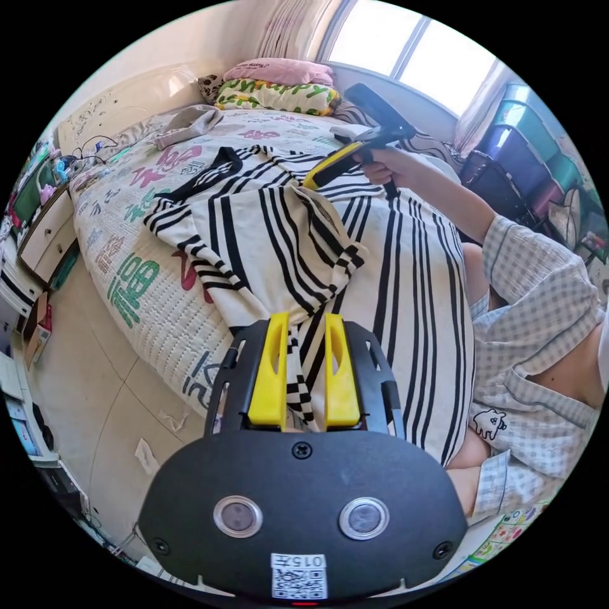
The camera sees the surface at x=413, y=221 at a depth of 34.4 centimeters.
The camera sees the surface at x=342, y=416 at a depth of 6.0 centimeters.
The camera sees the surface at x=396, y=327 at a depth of 21.3 centimeters.
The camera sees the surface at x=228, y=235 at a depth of 22.0 centimeters.
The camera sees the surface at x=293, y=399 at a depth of 14.7 centimeters.
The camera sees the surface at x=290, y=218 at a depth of 25.1 centimeters.
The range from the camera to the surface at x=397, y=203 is 37.3 centimeters.
